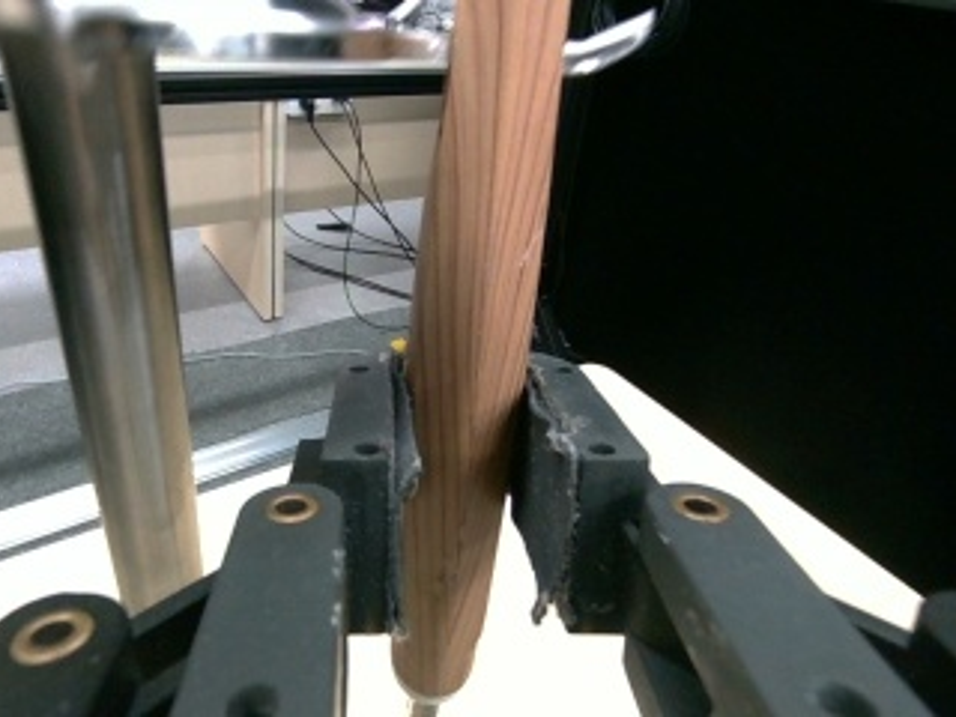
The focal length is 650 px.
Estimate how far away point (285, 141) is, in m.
1.642
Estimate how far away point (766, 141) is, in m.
1.070
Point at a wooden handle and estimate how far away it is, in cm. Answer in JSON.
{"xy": [497, 129], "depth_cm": 7.6}
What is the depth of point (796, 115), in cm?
101.7
